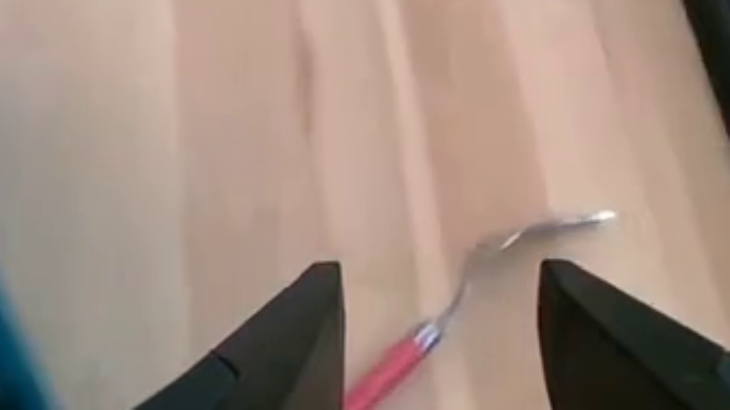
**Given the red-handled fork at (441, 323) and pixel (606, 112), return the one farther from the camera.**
Probably pixel (606, 112).

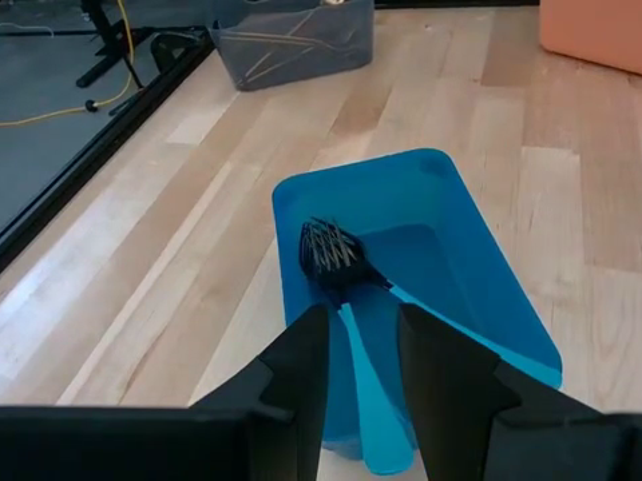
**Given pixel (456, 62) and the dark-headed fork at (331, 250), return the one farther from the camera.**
Probably pixel (456, 62).

